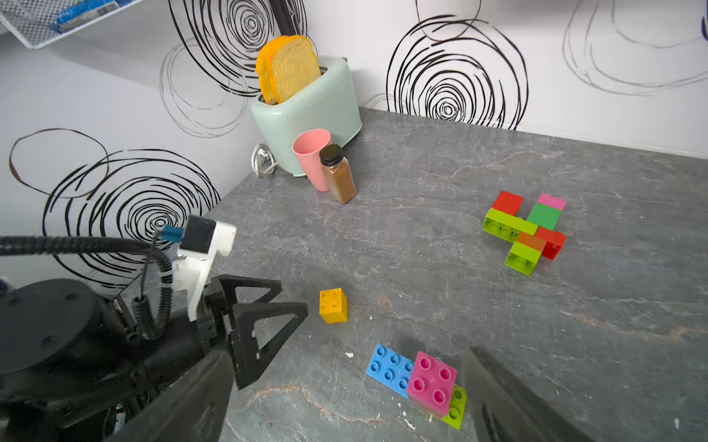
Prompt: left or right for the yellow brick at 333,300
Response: To center on the yellow brick at 333,300, the arm must translate left.

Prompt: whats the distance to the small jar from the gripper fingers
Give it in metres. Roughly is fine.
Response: Distance from the fingertips to the small jar: 0.37 m.

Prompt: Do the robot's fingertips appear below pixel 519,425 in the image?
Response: No.

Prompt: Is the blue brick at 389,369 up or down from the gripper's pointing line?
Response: For pointing at the blue brick at 389,369, the required vertical shift in the end effector's frame is down.

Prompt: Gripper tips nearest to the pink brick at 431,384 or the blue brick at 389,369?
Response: Of the pink brick at 431,384 and the blue brick at 389,369, the manipulator's fingertips sit nearer to the pink brick.

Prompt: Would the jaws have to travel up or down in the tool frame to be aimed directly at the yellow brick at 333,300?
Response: In the tool frame, pointing straight at the yellow brick at 333,300 requires the gripper to move down.

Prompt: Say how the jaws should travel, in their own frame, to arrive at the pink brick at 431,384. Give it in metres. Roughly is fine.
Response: Using the gripper's own axes, the move from the fingertips to the pink brick at 431,384 is 0.07 m to the right, 0.11 m down and 0.06 m forward.

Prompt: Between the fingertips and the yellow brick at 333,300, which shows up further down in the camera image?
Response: The fingertips are further down in the camera image.

